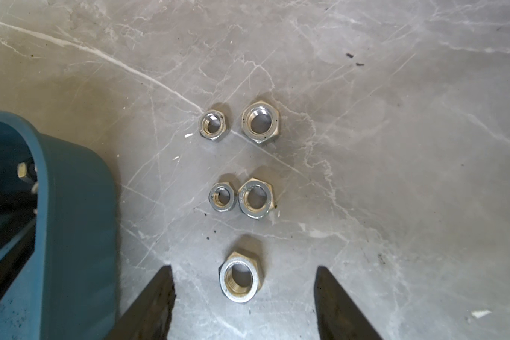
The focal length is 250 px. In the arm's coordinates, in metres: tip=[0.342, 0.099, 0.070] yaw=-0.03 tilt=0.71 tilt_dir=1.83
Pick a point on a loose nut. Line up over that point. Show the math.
Loose nut: pixel (240, 279)
Spot straight below the gripper: (265, 246)
Gap right in the picture ~ -0.015 m
Gap up in the picture ~ -0.018 m
Picture right, in the arm's axes = (cos(yaw), sin(yaw)) = (cos(-0.03), sin(-0.03)) = (1.000, -0.030)
Picture up, in the arm's axes = (-sin(yaw), cos(yaw)) = (0.030, 1.000)
Move = gap right * picture right + gap up * picture up = -0.015 * (1.000, -0.030) + (-0.018) * (0.030, 1.000) = (-0.016, -0.018) m
New position = tip + move = (0.342, 0.099) + (-0.016, -0.018) = (0.326, 0.081) m
Length of the move = sqrt((-0.016)**2 + (-0.018)**2) = 0.024 m
Already lined up (within 0.02 m)? 0.024 >= 0.02, so no
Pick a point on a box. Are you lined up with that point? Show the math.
Box: pixel (73, 201)
Spot straight below the gripper: (265, 246)
Gap right in the picture ~ -0.098 m
Gap up in the picture ~ 0.024 m
Picture right, in the arm's axes = (cos(yaw), sin(yaw)) = (cos(-0.03), sin(-0.03)) = (1.000, -0.030)
Picture up, in the arm's axes = (-sin(yaw), cos(yaw)) = (0.030, 1.000)
Move = gap right * picture right + gap up * picture up = -0.098 * (1.000, -0.030) + 0.024 * (0.030, 1.000) = (-0.097, 0.027) m
New position = tip + move = (0.342, 0.099) + (-0.097, 0.027) = (0.245, 0.126) m
Length of the move = sqrt((-0.097)**2 + 0.027**2) = 0.101 m
Lined up (within 0.02 m)? 0.101 >= 0.02, so no
